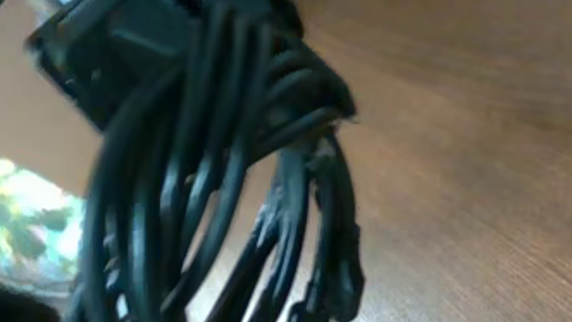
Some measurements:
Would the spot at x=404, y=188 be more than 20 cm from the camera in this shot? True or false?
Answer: True
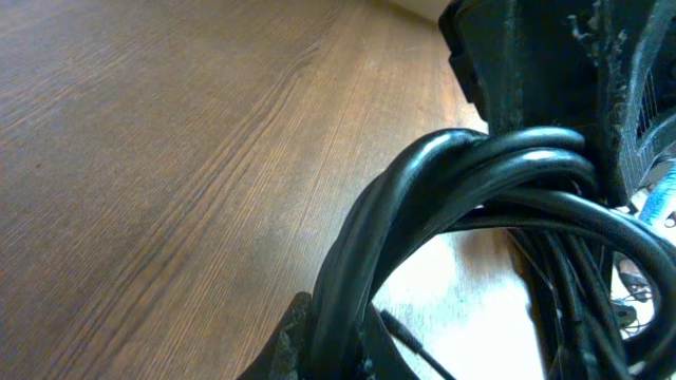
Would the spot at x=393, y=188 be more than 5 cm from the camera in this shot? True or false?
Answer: True
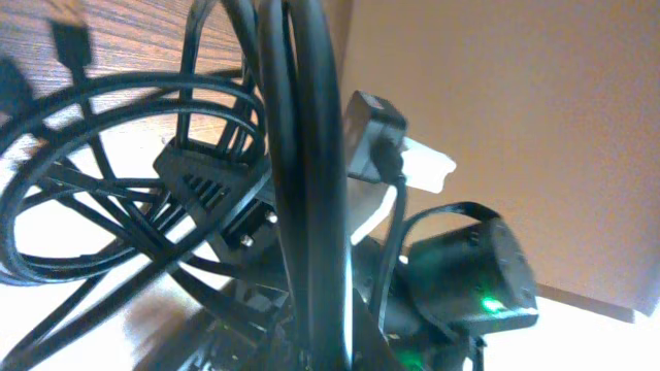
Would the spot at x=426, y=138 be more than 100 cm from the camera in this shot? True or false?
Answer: False
